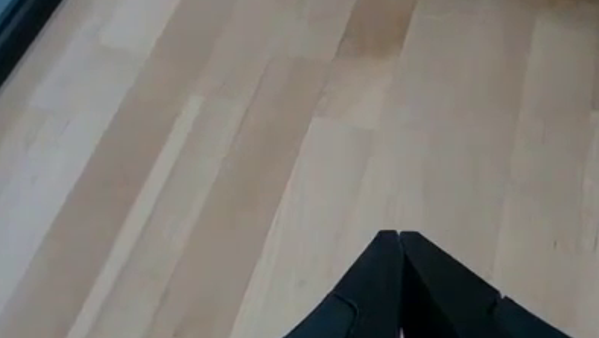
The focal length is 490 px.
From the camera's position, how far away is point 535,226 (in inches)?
11.73

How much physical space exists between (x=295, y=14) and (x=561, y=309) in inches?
11.13

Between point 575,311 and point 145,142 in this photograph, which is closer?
point 575,311

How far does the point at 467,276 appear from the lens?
0.262 ft

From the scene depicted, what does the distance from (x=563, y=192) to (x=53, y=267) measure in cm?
32.9

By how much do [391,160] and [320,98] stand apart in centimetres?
7.1

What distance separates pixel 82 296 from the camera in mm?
312

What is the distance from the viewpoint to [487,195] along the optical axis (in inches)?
12.21

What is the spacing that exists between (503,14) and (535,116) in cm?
9.4

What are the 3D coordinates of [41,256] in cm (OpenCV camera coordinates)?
(-16.4, 5.6, 32.6)

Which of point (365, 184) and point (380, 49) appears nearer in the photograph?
point (365, 184)

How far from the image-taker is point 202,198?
33.2 centimetres

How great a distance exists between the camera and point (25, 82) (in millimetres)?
390

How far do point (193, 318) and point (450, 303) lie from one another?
25.3 cm

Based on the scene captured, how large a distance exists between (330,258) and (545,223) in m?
0.136

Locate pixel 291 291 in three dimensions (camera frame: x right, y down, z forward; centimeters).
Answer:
(-0.5, 7.4, 29.8)

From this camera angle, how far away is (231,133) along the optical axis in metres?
0.351

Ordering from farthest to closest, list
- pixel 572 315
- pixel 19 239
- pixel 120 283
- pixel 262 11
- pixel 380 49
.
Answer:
1. pixel 262 11
2. pixel 380 49
3. pixel 19 239
4. pixel 120 283
5. pixel 572 315

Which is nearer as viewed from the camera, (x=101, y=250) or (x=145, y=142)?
(x=101, y=250)

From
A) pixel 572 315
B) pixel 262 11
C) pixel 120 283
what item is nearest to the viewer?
pixel 572 315

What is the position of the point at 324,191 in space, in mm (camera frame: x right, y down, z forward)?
(17, 14, 325)

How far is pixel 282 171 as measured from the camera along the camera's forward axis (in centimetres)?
33.4

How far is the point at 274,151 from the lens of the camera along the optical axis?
34.1cm
